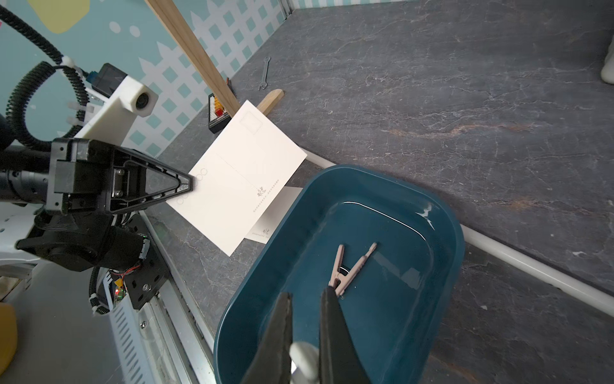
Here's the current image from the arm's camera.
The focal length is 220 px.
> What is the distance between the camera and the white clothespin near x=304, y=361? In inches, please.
2.5 inches
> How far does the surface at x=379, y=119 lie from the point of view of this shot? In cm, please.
36.0 centimeters
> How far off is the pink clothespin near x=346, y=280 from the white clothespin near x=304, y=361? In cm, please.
19.9 centimeters
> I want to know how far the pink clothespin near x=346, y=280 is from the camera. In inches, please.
9.8 inches
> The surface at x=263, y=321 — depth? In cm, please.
26.8 centimeters
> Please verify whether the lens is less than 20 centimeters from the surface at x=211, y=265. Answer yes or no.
no
